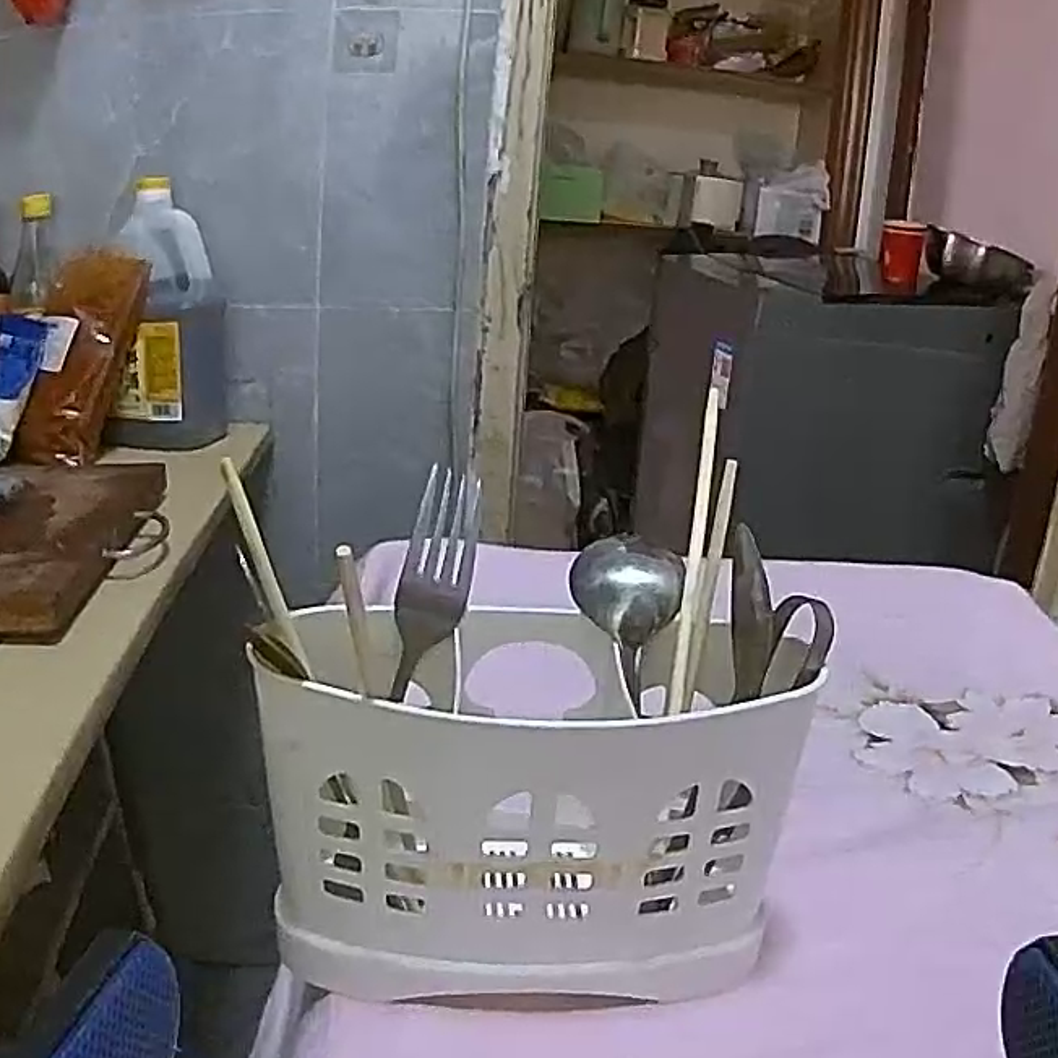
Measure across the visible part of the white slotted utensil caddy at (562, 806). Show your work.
True span ≈ 17.3 cm
Endpoints: (271, 799), (783, 813)
Span in pixels = √((783 - 271)² + (813 - 799)²) = 512 px
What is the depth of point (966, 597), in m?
0.708
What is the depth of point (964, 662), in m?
0.626
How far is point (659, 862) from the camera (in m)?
0.326
